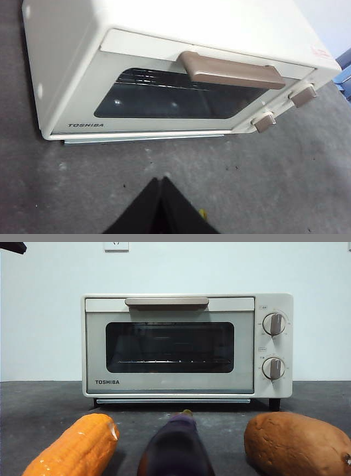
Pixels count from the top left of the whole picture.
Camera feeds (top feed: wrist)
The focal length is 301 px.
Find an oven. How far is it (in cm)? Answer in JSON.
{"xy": [169, 33], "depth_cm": 24.0}
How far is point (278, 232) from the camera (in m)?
0.476
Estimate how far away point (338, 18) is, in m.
0.911
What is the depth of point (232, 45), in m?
0.285
